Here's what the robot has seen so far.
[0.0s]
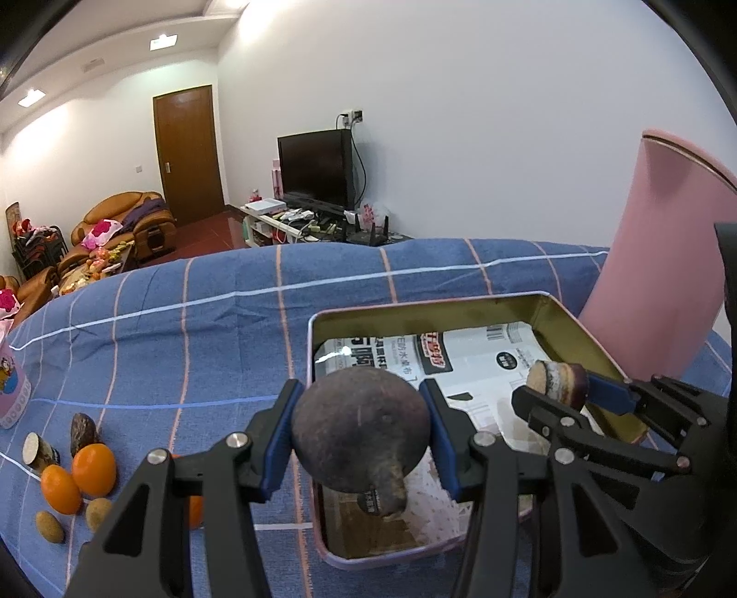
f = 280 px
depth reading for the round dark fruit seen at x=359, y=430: 3.1 inches
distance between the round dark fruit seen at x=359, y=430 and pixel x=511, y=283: 8.7 inches
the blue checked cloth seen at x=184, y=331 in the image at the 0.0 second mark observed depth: 8.1 inches
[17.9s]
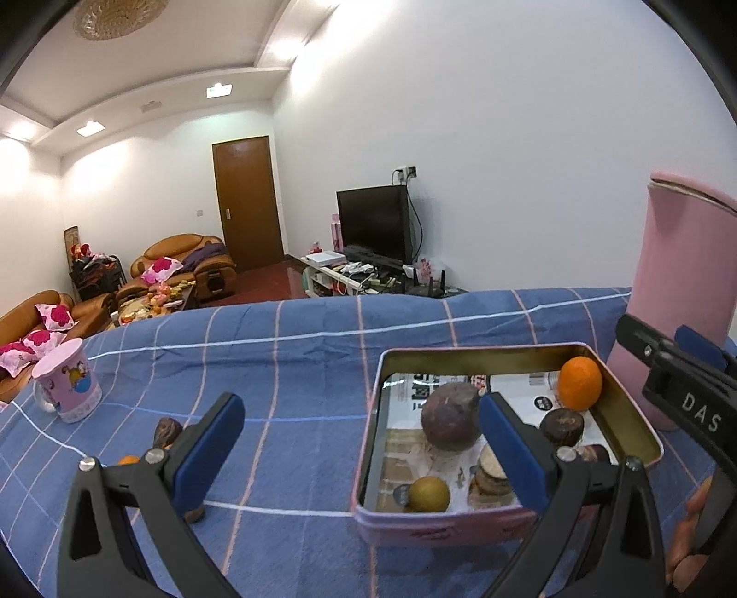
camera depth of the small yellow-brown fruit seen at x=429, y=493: 5.3 inches
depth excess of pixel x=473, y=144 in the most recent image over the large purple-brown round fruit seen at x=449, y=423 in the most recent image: 34.9 inches
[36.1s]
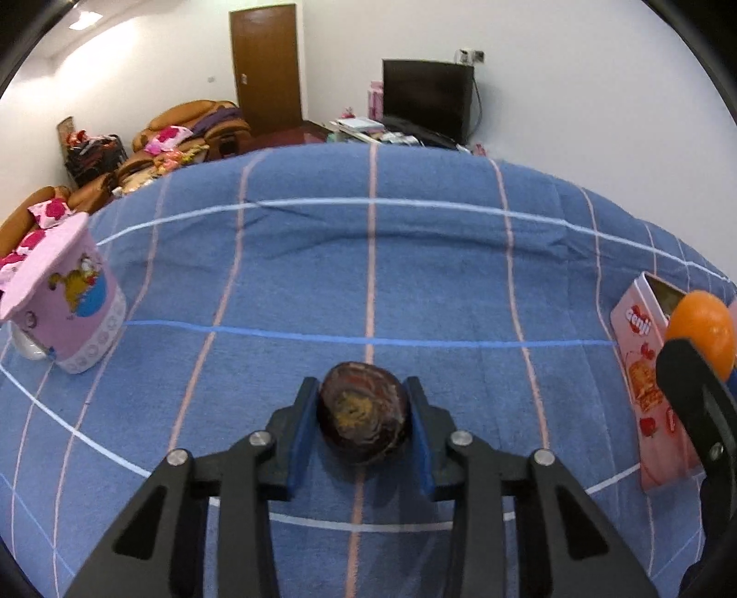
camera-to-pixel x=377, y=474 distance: 4.1 inches
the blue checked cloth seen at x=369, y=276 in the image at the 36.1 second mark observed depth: 6.6 inches
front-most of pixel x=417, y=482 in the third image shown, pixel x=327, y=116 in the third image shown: pixel x=417, y=482 in the third image shown
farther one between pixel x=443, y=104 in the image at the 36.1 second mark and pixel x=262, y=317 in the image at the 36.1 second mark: pixel x=443, y=104 in the image at the 36.1 second mark
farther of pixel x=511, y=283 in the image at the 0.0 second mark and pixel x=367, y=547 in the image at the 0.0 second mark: pixel x=511, y=283 in the image at the 0.0 second mark
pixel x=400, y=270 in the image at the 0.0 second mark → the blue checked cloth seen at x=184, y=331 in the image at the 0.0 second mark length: 7.5 inches
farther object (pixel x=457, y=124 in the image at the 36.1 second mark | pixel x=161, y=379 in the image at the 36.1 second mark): pixel x=457, y=124 in the image at the 36.1 second mark
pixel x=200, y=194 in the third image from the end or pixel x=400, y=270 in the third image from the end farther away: pixel x=200, y=194 in the third image from the end
